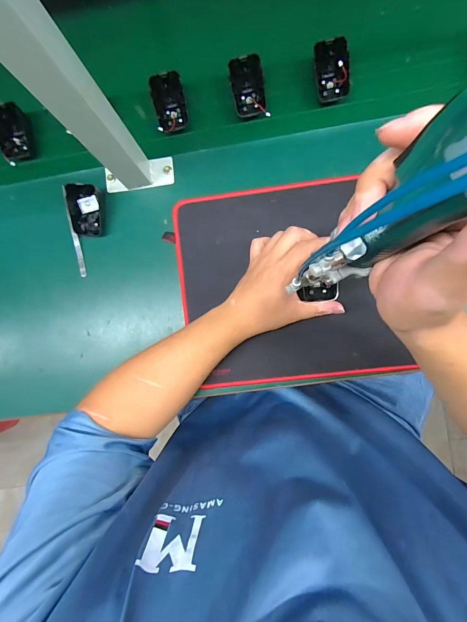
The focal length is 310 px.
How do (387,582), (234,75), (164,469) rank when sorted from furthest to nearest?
1. (234,75)
2. (164,469)
3. (387,582)

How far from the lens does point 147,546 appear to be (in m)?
0.230

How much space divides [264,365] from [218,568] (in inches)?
9.59

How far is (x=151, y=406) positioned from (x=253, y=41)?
1.067m

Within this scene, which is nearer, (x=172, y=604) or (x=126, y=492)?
(x=172, y=604)

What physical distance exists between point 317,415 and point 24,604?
317 millimetres

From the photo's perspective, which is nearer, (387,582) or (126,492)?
(387,582)

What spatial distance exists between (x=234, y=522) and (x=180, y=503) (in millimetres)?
56

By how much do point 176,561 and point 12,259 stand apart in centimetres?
46.0

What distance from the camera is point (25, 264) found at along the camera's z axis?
471mm

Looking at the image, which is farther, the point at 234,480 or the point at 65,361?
the point at 65,361

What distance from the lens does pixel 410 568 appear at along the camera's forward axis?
0.679ft

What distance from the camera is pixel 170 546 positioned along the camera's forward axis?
0.232 metres

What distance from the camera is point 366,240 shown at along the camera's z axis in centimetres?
20.3

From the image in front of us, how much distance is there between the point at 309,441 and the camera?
33.9cm

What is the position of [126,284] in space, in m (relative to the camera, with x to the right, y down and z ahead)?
(-0.156, -0.038, 0.447)

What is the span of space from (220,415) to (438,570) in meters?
0.299

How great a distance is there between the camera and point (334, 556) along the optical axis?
8.23 inches

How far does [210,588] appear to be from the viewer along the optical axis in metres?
0.201

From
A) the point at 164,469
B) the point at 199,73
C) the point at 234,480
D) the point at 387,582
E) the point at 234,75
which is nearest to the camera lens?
the point at 387,582

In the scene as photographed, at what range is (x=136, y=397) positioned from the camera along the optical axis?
354mm

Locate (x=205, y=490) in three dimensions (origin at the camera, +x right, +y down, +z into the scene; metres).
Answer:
(-0.026, 0.165, 0.284)

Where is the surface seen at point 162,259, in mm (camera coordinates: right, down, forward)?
(-101, -74, 437)
